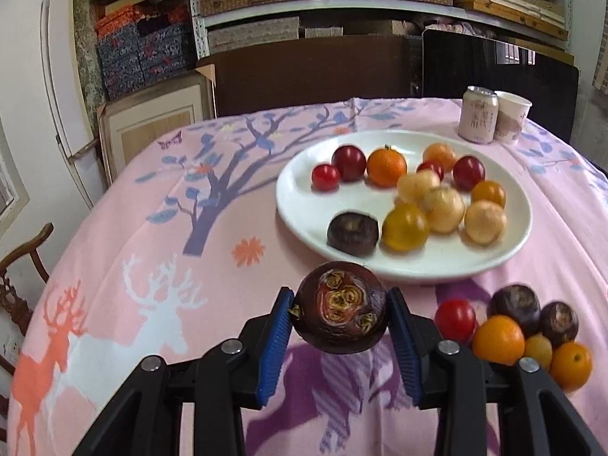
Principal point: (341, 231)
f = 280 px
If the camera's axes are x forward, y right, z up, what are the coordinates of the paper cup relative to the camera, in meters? (0.367, 0.296, 0.201)
